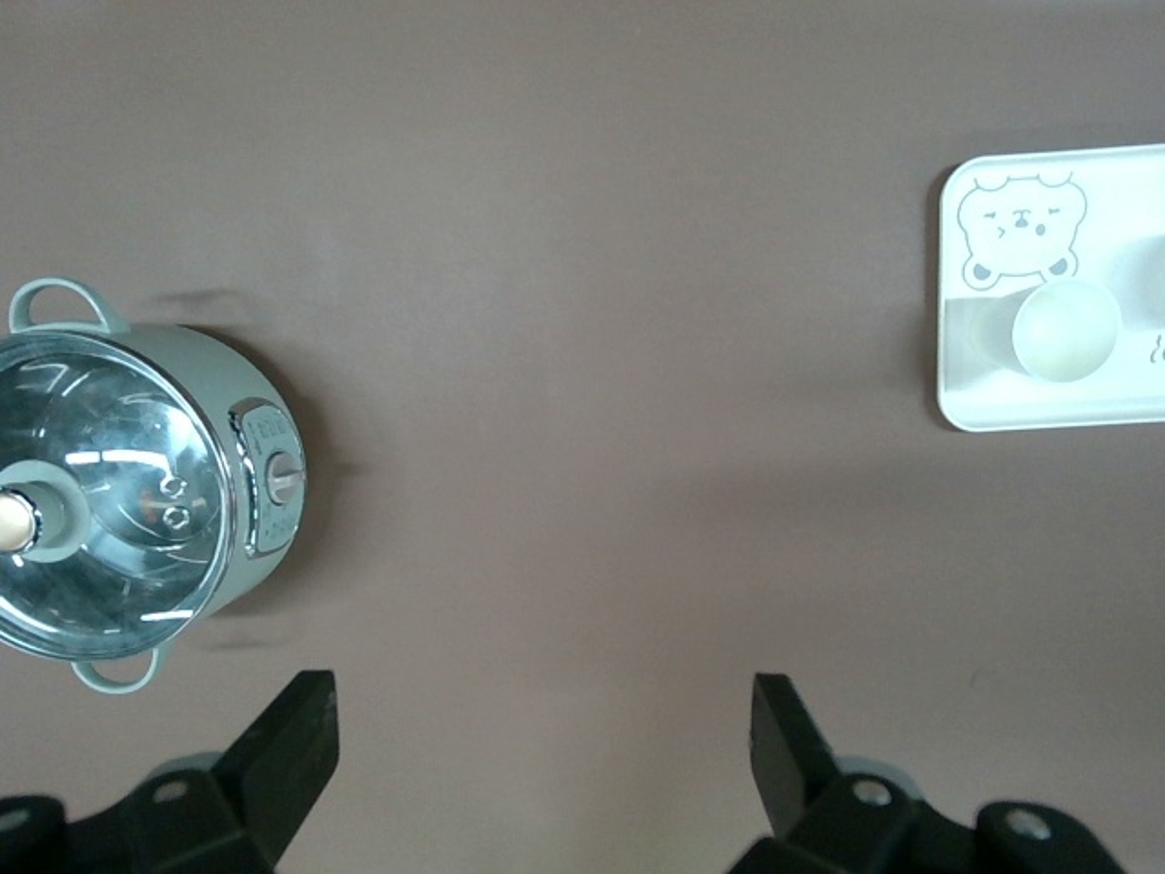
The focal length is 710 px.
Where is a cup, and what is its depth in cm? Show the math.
Pixel: (1065, 332)
Endpoints: (1013, 330), (1118, 330)
Apparent size = 1118 - 1013 = 105 px
Actual size: about 7.5 cm
Depth = focal length * actual size / apparent size = 710 * 7.5 / 105 = 50.7 cm
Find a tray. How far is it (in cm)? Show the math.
Pixel: (1020, 410)
Endpoints: (1050, 153), (1050, 426)
Apparent size = 426 - 153 = 273 px
Actual size: about 22.1 cm
Depth = focal length * actual size / apparent size = 710 * 22.1 / 273 = 57.5 cm
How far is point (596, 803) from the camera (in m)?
0.667
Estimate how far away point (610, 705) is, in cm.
65.2
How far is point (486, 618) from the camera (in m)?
0.643
